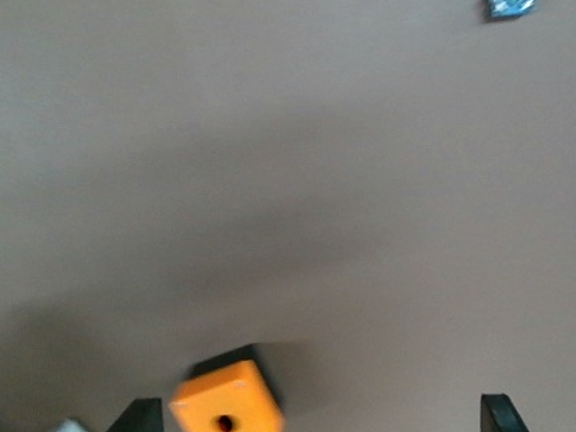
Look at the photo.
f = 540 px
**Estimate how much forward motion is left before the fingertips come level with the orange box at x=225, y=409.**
30.8 cm

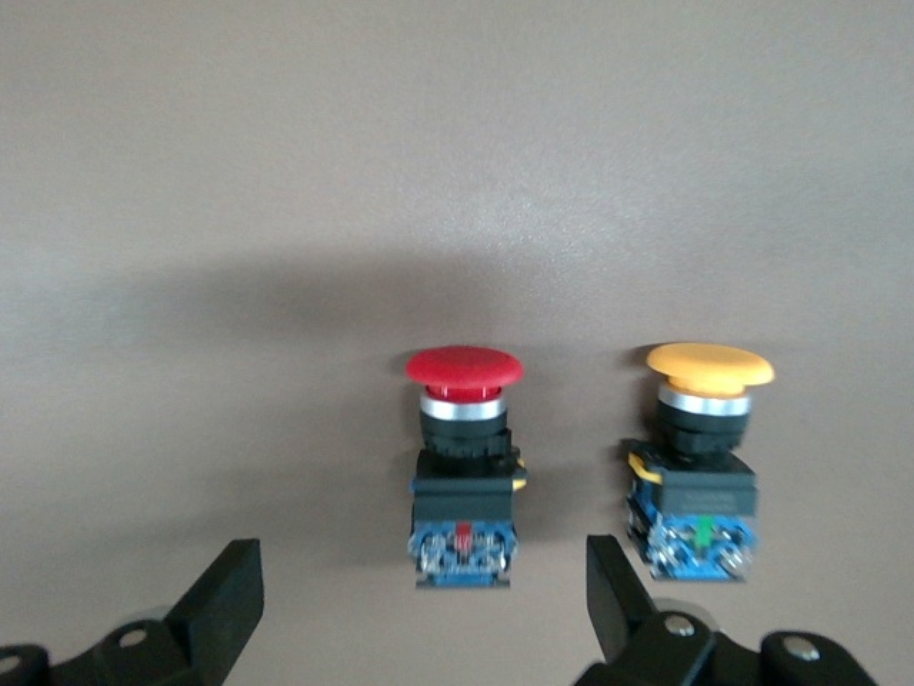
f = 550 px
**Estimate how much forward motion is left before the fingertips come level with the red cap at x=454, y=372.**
1.8 cm

